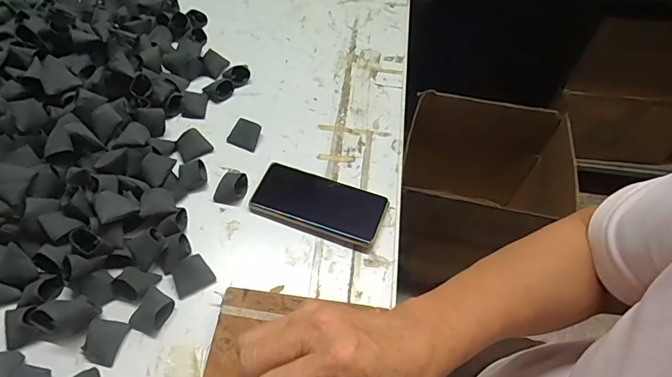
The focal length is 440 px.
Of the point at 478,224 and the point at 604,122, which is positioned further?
the point at 604,122

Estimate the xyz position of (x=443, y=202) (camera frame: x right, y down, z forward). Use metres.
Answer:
(0.233, 0.032, 0.961)

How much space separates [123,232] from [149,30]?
15.24 inches

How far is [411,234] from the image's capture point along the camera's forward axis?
107.6 centimetres

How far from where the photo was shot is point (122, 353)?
1.420ft

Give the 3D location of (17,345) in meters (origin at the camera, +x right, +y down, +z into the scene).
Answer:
(-0.328, 0.162, 0.430)

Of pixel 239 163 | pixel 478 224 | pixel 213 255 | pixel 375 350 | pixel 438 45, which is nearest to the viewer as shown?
pixel 375 350

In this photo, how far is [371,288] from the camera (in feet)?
1.61

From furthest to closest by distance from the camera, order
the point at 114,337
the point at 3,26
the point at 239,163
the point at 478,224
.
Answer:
the point at 478,224
the point at 3,26
the point at 239,163
the point at 114,337

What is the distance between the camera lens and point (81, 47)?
2.016 ft

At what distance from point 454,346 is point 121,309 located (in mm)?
366

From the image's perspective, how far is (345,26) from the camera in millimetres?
765

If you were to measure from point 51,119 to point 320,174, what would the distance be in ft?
1.12

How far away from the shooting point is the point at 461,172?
1404 millimetres

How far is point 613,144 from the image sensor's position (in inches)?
50.84

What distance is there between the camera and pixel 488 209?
947mm

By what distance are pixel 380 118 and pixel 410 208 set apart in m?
0.39

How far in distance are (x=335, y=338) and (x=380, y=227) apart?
337 millimetres

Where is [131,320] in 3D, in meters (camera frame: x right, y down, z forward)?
(-0.217, 0.140, 0.450)

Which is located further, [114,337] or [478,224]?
[478,224]

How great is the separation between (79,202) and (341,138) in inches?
13.27

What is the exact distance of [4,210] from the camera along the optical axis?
466 millimetres

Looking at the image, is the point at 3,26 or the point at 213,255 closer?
the point at 213,255
